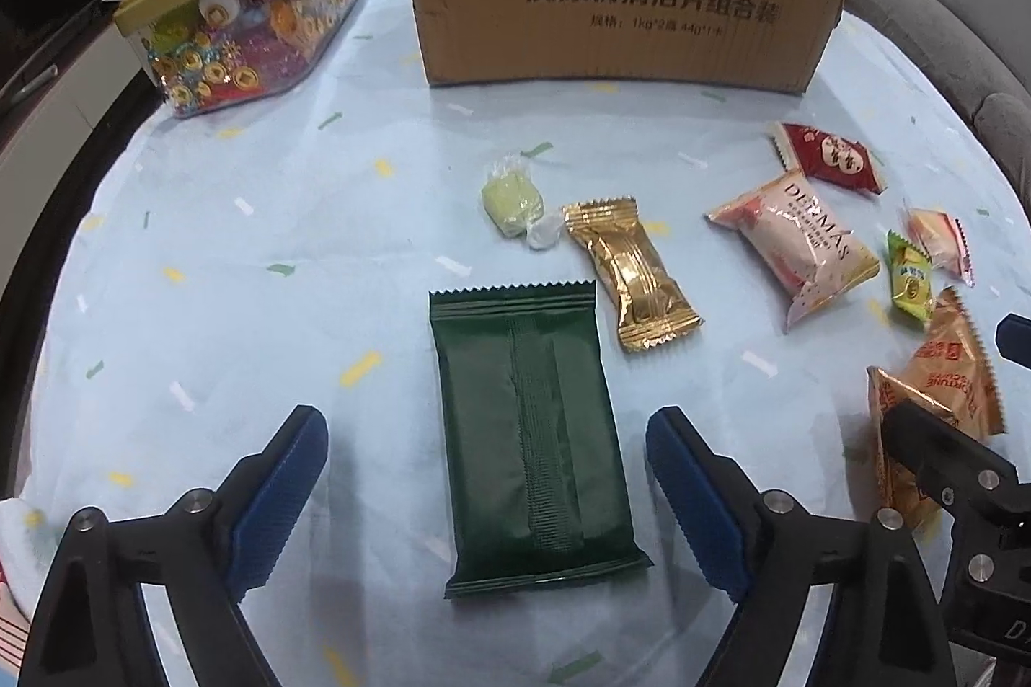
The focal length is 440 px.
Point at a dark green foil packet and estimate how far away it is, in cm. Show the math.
Location: (536, 442)
Edges: (444, 445), (615, 423)
Apparent size = √((615 − 444)² + (445 − 423)²) = 172 px
True size ≈ 4.8 cm
Distance from the camera = focal length × true size / apparent size = 440 × 4.8 / 172 = 12.3 cm
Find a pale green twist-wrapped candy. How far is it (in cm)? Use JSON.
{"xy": [512, 208], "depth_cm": 15.7}
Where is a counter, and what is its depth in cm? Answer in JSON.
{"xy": [240, 306], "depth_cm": 15.4}
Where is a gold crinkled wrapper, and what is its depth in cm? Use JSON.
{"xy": [633, 273], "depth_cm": 14.1}
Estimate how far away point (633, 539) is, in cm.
10.0
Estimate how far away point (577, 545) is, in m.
0.098
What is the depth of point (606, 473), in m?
0.108
